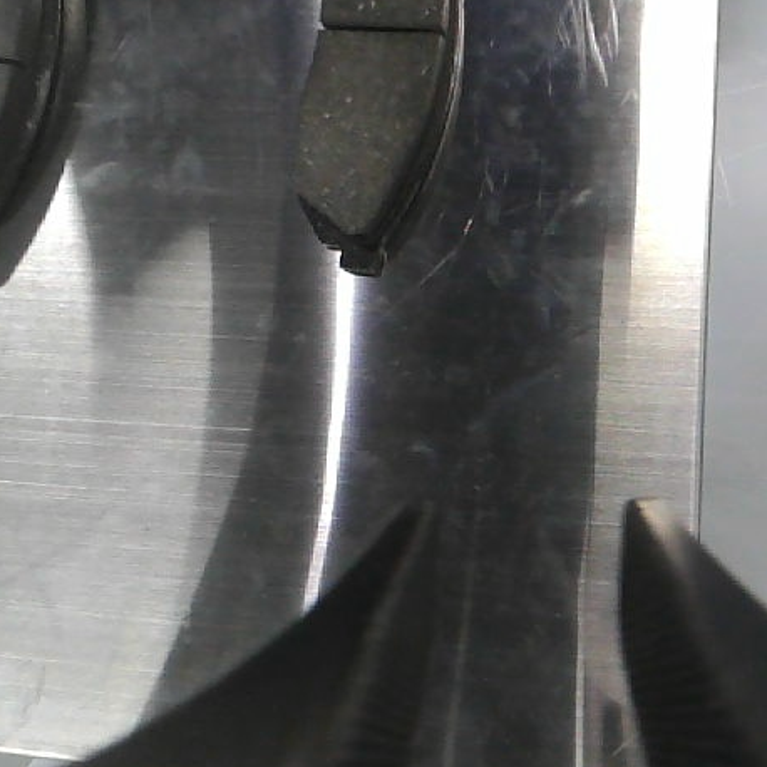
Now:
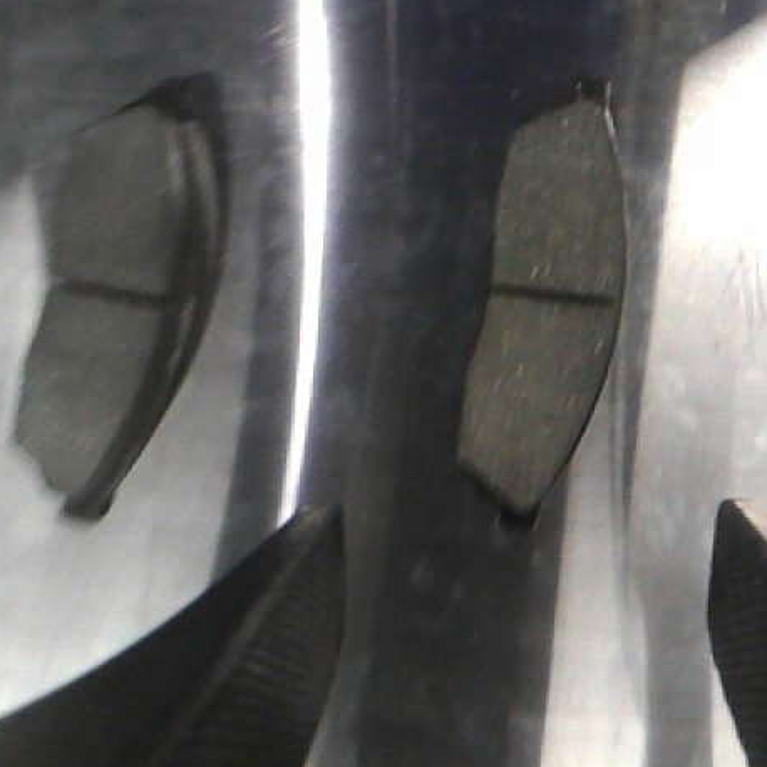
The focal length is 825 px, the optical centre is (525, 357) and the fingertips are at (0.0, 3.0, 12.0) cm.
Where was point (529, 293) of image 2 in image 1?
[356, 26]
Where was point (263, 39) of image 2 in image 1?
out of view
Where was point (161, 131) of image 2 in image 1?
out of view
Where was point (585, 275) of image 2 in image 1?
[410, 5]
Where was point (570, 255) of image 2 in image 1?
out of view
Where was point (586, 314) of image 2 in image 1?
[412, 41]
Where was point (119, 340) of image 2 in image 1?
out of view
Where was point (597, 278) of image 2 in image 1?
[421, 7]
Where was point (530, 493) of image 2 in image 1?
[359, 216]
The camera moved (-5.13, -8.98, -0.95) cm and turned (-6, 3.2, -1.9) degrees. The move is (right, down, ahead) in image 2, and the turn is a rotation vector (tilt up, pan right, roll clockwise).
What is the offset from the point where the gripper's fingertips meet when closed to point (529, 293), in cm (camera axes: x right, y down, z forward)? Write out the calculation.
In image 1: (356, 26)
Lens distortion: small
With the camera's turn undone = (356, 26) rotated by (6, -3.2, 1.9) degrees = (311, -91)
Parallax in y = -91 - 293 = -384 px
Pixels from centre = -91 - 357 = -448 px
Depth = (focal length * move down - pixels from centre * move ahead) / parallax = (825 * (-8.98) - (-448) * (-0.95)) / (-384) = (-7408.5 - 425.6) / (-384) = -7834.1 / (-384) = 20.4 cm
Right of the camera = (x - centre x) * depth / focal length = (529 - 525) * 20.4 / 825 = 0.1 cm
Down from the camera = (y - centre y) * depth / focal length = (293 - 357) * 20.4 / 825 = -1.6 cm
From the fingertips = (right, down, depth) - fingertips = (0.1, -1.6, 20.4) - (0.0, 3.0, 12.0) = (0.1, -4.6, 8.4) cm
Would the fingertips close on that exact spot? no
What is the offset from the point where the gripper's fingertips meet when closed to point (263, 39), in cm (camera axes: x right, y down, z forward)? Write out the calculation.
In image 1: out of view, so can't triangulate
Depth by eye ≈ 22.0 cm
Right of the camera = (x - centre x) * depth / focal length = (263 - 525) * 22.0 / 825 = -7.0 cm
Down from the camera = (y - centre y) * depth / focal length = (39 - 357) * 22.0 / 825 = -8.5 cm
From the fingertips = (right, down, depth) - fingertips = (-7.0, -8.5, 22.0) - (0.0, 3.0, 12.0) = (-7.0, -11.5, 10.0) cm
Would the fingertips close on that exact spot? no
